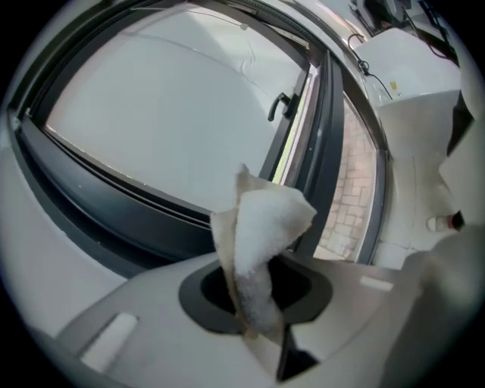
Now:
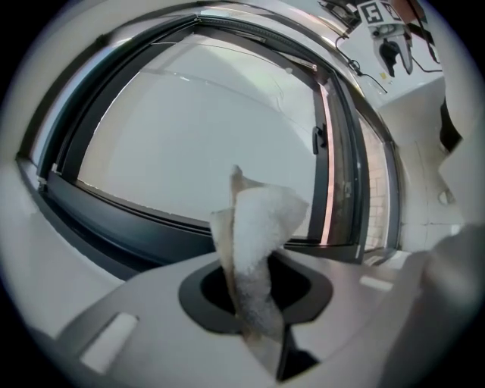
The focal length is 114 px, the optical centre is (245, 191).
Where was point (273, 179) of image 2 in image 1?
[193, 135]
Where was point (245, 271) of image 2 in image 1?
moved
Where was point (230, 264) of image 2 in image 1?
on the gripper
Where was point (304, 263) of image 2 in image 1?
on the gripper
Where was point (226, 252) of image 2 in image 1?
on the gripper
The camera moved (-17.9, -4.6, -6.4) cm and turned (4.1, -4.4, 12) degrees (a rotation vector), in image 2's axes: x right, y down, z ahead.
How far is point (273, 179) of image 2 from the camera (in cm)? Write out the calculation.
Match in image 1: (193, 135)
Lens distortion: too large to triangulate
Depth by eye ≈ 28.3 cm
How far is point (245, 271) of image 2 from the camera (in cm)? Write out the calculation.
Match in image 1: it moved, so can't triangulate
Depth by eye ≈ 7.3 cm
